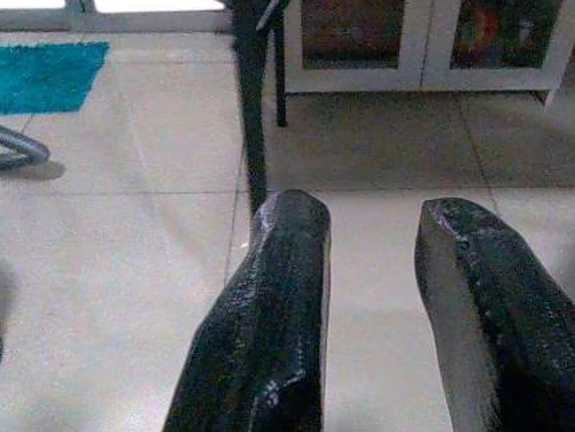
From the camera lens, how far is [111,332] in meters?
0.924

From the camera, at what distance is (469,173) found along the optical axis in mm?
1088

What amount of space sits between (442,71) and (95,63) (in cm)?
88.6

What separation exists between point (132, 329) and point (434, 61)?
0.811 m

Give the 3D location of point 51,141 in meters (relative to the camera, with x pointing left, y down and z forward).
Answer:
(0.524, -0.168, 1.244)

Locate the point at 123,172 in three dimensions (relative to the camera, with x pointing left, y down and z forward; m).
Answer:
(0.340, -0.093, 1.163)

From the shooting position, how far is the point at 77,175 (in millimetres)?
1170

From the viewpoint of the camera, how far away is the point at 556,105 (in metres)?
1.208

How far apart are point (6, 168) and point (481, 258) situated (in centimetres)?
128.5

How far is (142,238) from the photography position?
3.431 feet

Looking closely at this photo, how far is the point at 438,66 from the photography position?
1.161m

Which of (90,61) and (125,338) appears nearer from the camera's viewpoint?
(125,338)

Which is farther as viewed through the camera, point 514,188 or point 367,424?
point 514,188

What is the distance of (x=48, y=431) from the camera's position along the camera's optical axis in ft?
2.737

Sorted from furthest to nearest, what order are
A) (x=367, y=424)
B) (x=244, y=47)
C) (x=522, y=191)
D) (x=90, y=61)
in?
(x=90, y=61), (x=522, y=191), (x=367, y=424), (x=244, y=47)

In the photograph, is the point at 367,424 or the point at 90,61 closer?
the point at 367,424

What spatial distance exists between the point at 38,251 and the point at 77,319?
0.183 m

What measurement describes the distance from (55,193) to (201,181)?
0.293 metres

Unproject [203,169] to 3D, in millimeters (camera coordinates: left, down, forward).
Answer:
(175, -98, 1153)

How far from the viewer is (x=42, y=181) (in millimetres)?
1162

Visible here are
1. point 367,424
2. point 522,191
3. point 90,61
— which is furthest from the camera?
point 90,61

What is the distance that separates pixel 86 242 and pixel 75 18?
0.791 m

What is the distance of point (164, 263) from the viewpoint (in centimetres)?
100.2
